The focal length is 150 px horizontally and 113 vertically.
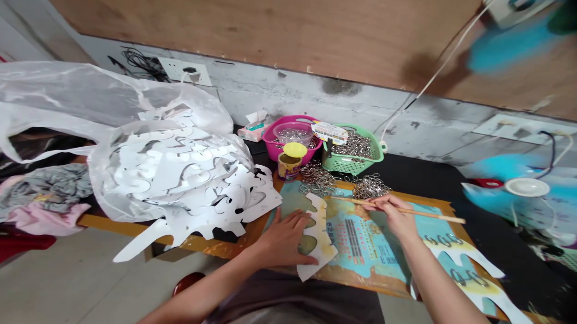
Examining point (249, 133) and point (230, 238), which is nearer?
point (230, 238)

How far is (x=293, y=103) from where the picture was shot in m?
0.57

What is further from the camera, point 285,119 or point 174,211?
point 285,119

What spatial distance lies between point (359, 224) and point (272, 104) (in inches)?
24.56

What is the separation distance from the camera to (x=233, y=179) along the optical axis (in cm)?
39.6

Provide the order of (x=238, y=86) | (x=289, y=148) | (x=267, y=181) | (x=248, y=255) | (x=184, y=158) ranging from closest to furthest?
(x=248, y=255)
(x=184, y=158)
(x=289, y=148)
(x=267, y=181)
(x=238, y=86)

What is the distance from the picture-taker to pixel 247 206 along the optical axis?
38.2cm

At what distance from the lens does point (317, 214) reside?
0.38m

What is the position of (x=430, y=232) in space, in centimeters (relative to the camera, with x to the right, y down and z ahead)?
(39.3, 25.9, 36.3)

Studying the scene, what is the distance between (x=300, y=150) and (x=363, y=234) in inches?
12.80

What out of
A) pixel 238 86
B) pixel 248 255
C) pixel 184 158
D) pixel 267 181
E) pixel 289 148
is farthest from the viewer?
pixel 238 86

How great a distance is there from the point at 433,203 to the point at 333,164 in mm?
367

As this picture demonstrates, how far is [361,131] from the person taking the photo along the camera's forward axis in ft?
1.87

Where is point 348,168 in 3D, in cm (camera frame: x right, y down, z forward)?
(20.2, 3.1, 47.3)

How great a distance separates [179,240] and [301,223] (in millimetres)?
259

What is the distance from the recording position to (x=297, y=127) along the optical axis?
0.61 meters

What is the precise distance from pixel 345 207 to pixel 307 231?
14.1cm

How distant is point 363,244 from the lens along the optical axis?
0.33m

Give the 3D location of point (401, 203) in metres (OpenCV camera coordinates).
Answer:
(0.240, 0.118, 0.284)

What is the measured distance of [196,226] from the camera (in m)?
0.35

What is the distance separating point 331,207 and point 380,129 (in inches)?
17.45

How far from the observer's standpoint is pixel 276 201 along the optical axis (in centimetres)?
40.0

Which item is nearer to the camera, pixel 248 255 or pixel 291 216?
pixel 248 255
